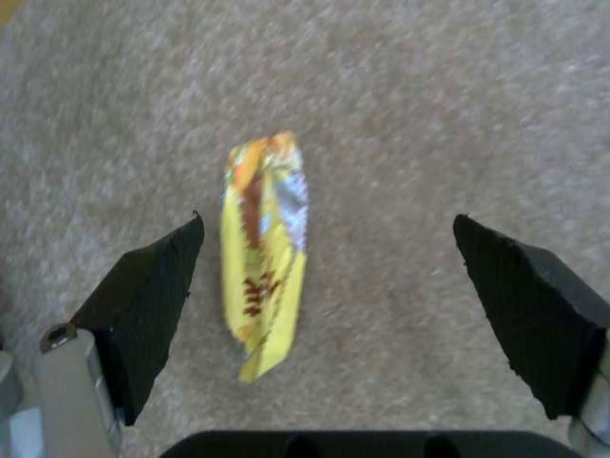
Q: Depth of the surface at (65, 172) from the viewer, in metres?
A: Maybe 0.215m.
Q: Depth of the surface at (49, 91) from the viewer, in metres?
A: Maybe 0.224m.
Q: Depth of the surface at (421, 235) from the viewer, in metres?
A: Maybe 0.173m.
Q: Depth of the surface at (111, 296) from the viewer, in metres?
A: Maybe 0.081m.
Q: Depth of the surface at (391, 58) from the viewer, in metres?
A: Maybe 0.186m.
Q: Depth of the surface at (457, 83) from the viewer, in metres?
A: Maybe 0.178m.
